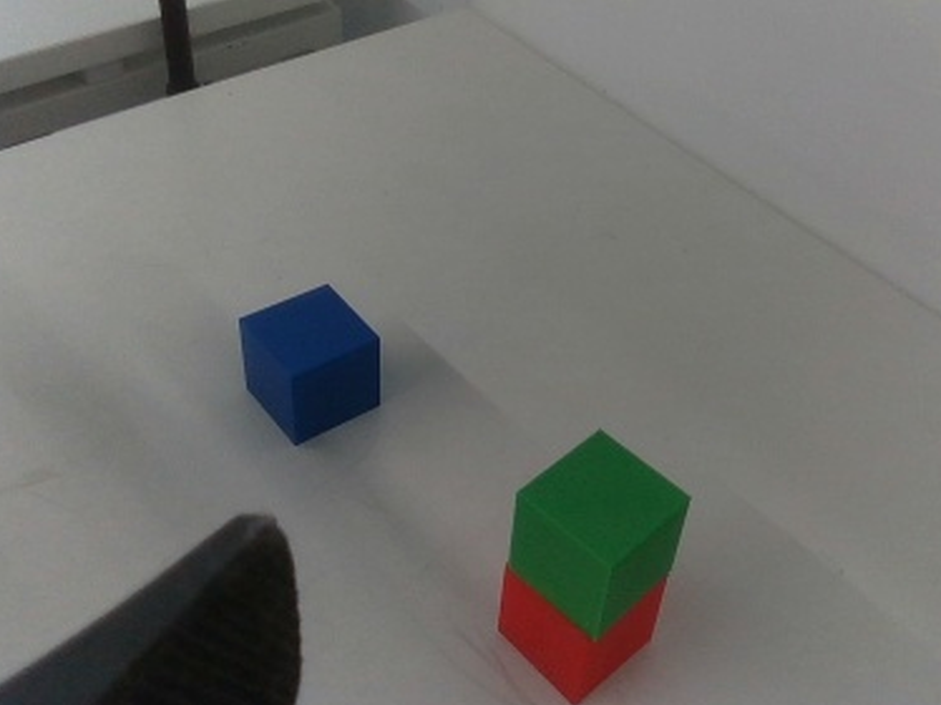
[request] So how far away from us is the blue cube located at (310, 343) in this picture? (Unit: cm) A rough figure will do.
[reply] Around 57 centimeters.
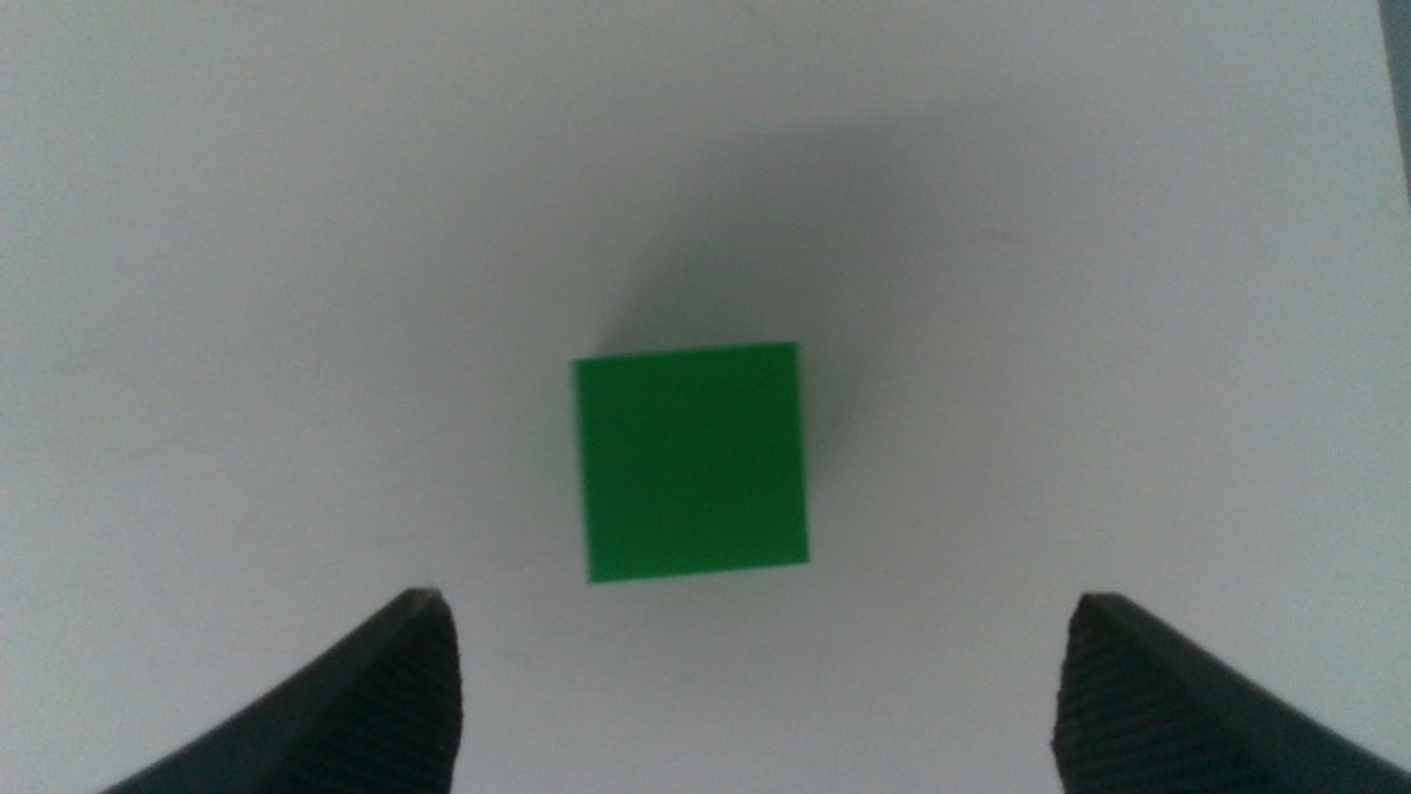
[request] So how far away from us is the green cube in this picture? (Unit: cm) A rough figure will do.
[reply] Around 22 centimeters.
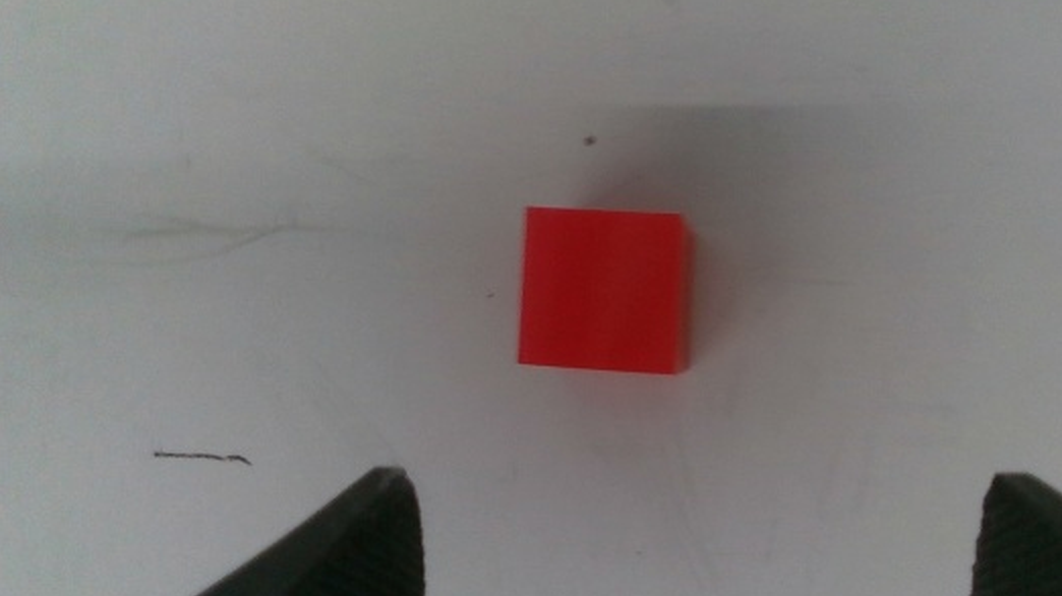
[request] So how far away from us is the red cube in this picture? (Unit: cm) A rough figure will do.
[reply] Around 28 centimeters.
